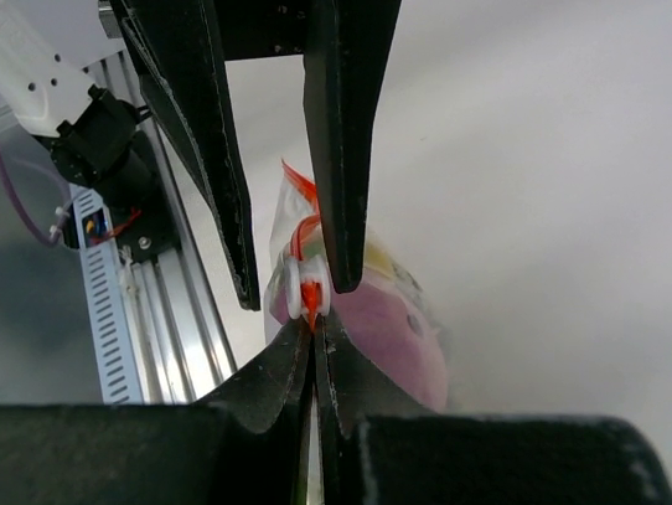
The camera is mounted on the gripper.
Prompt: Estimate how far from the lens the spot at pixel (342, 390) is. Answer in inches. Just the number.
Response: 3.3

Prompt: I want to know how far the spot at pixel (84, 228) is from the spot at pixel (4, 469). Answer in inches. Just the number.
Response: 24.1

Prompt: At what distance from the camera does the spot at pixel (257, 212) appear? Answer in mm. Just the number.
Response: 532

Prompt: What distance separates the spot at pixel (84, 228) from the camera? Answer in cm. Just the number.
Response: 57.4

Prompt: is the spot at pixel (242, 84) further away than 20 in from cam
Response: Yes

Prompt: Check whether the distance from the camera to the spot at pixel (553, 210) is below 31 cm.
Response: No

